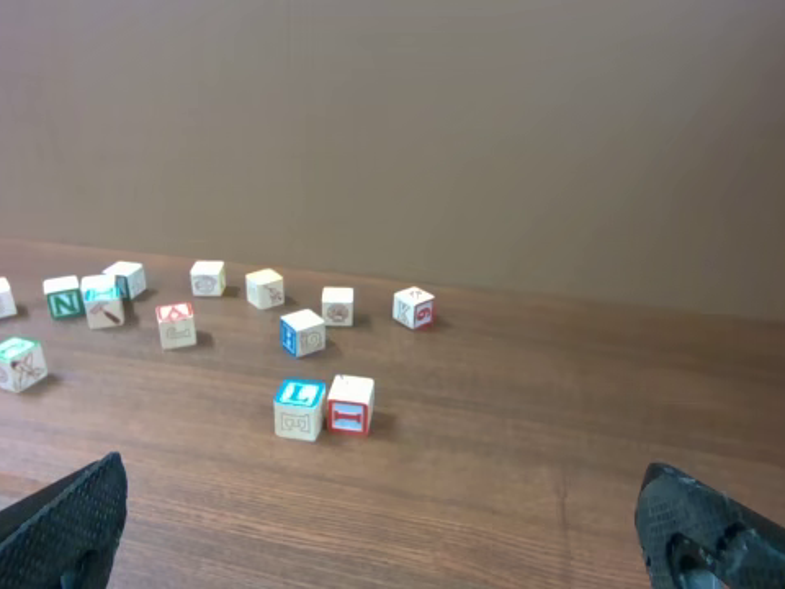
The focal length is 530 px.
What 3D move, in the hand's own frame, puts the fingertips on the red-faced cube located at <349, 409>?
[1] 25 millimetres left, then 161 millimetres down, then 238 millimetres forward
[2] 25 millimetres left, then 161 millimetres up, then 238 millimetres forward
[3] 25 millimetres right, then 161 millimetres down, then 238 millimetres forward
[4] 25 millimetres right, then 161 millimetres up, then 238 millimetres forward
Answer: [1] 25 millimetres left, then 161 millimetres down, then 238 millimetres forward
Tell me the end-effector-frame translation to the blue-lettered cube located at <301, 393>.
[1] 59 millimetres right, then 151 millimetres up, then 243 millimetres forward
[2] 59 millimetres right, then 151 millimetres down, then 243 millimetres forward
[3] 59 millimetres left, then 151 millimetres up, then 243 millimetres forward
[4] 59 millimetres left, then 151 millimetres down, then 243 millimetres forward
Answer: [4] 59 millimetres left, then 151 millimetres down, then 243 millimetres forward
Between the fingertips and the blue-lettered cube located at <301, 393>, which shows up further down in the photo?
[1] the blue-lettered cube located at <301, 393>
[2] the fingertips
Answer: [2] the fingertips
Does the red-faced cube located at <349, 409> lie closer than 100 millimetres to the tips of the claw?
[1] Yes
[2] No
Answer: [2] No
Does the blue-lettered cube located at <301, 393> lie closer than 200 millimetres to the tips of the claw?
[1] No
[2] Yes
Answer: [1] No
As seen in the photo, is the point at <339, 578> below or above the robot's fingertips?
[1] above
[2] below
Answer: [2] below
